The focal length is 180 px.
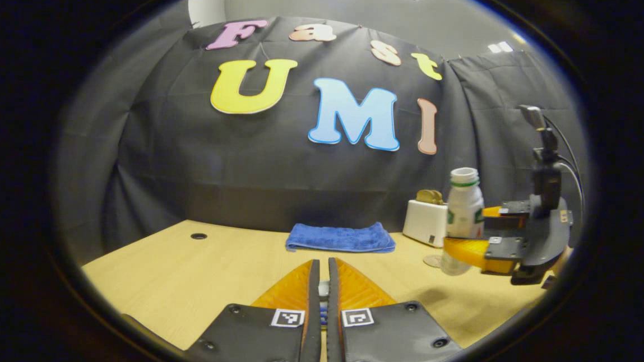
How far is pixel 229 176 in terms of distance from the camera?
1.917ft

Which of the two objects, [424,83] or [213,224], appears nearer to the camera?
[213,224]

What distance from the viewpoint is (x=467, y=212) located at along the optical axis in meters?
0.192

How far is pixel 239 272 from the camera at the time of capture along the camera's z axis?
32.9cm

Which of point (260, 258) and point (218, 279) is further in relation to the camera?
point (260, 258)

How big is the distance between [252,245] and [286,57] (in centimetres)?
87.5

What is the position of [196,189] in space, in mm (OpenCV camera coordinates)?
(-483, 37, 567)

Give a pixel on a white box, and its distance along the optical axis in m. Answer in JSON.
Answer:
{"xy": [425, 222], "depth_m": 0.567}

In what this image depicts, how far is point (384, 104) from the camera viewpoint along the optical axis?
0.684m

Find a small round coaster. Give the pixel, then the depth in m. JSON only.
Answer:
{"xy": [433, 261], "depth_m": 0.402}

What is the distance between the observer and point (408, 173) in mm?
703

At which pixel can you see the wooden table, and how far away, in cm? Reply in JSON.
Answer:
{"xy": [196, 267], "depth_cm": 29.6}

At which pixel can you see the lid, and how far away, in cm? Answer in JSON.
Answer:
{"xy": [324, 289], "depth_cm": 8.1}

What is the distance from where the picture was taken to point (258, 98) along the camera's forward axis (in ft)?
1.945

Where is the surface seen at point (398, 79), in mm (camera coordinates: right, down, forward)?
(390, -584, 708)

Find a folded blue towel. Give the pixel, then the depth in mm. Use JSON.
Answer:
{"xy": [341, 238], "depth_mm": 554}

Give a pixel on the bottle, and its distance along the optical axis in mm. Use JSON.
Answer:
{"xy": [463, 217], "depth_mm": 195}

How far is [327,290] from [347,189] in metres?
0.586

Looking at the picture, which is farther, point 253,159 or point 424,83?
point 424,83

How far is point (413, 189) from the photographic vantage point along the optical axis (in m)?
0.710

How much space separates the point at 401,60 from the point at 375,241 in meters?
1.056

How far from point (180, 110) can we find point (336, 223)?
849 mm

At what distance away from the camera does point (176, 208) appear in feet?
1.868
